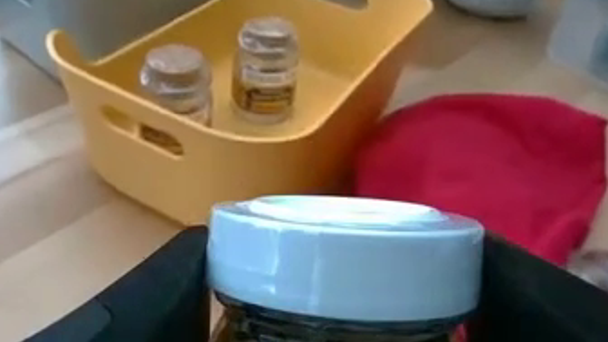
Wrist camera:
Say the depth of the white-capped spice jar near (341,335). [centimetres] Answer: 8.0 centimetres
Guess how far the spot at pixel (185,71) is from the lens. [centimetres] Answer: 29.6 centimetres
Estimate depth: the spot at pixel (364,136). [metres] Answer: 0.340 metres
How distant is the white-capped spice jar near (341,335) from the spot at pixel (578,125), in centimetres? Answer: 31.1 centimetres
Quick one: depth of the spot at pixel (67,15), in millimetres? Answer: 338 millimetres
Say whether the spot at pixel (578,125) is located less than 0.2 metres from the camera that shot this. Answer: no
